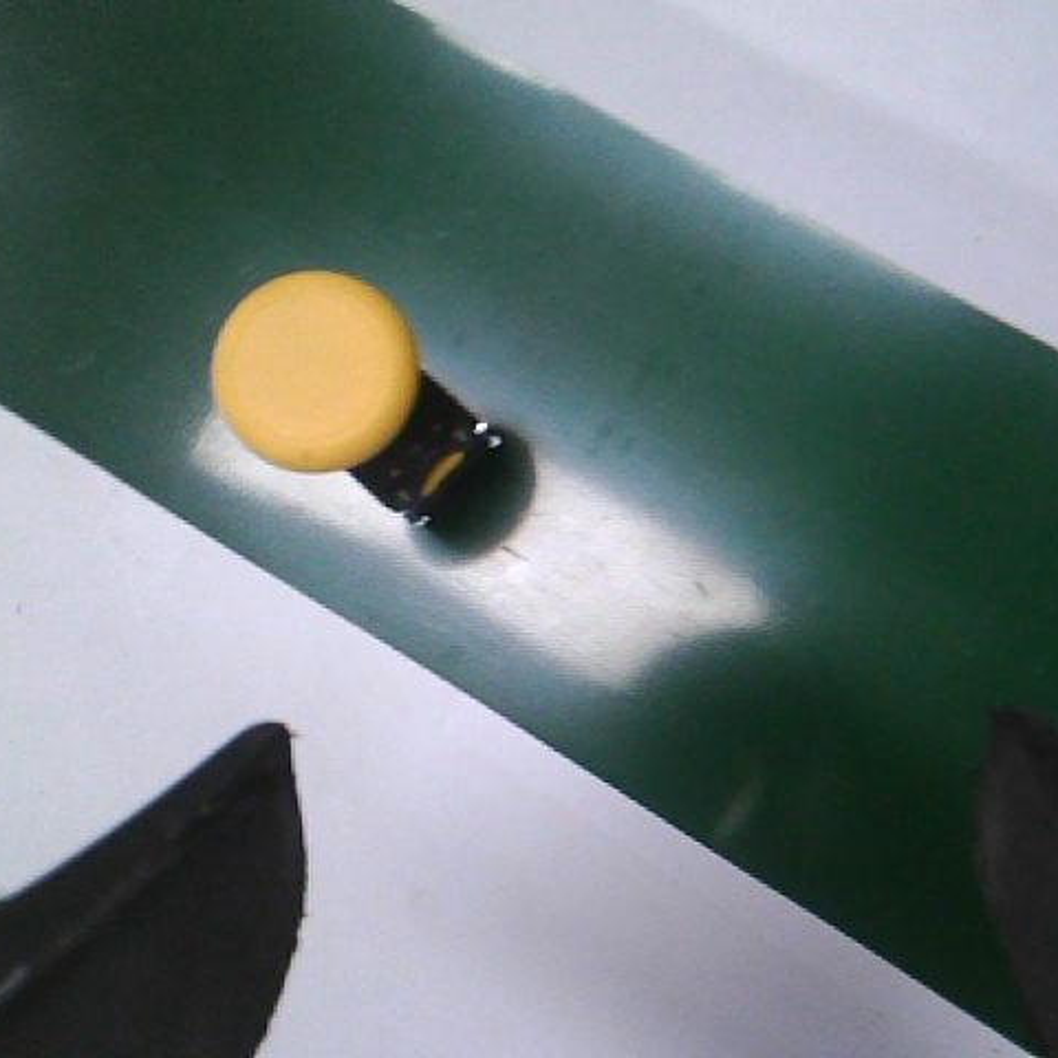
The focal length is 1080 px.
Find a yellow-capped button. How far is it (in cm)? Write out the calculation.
Pixel: (318, 373)
Endpoints: (212, 371), (419, 371)
Size in the image = 419 - 212 = 207 px
True size ≈ 3.2 cm
Depth = focal length * true size / size in the image = 1080 * 3.2 / 207 = 16.7 cm
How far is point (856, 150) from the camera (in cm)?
34.7
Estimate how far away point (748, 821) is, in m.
0.255
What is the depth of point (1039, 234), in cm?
33.9
